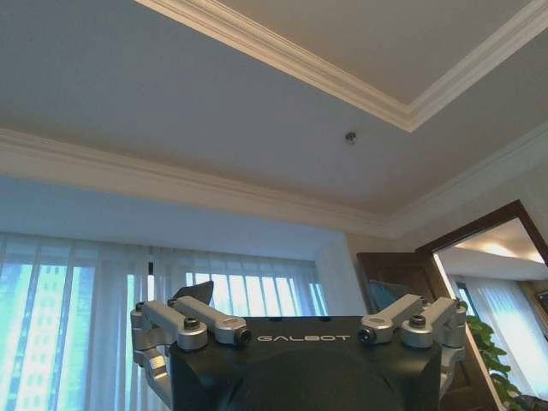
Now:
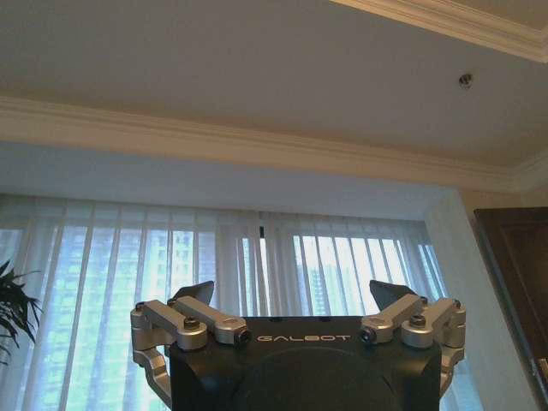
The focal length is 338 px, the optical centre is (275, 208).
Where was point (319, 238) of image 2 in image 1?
[214, 276]
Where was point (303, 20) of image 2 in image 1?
[205, 60]
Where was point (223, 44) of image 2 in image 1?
[117, 68]
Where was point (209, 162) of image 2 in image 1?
[91, 190]
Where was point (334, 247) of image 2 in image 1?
[228, 285]
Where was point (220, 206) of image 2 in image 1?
[103, 239]
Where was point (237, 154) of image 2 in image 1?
[126, 184]
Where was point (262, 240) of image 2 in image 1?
[150, 276]
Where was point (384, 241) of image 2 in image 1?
[277, 279]
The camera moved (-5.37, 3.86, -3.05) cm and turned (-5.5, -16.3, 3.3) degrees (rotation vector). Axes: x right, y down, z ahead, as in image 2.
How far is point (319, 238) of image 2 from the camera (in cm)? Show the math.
In image 1: (214, 276)
Lens distortion: small
Corrected for the turn = (214, 276) rotated by (5.5, 16.3, -3.3) degrees = (314, 243)
Parallax in x = 314 - 319 = -5 px, too small to triangulate
Depth by eye ~ 310.8 cm
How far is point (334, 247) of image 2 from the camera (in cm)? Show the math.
In image 1: (228, 285)
Lens distortion: small
Corrected for the turn = (228, 285) rotated by (5.5, 16.3, -3.3) degrees = (328, 251)
Parallax in x = 328 - 334 = -6 px, too small to triangulate
Depth by eye ~ 311.2 cm
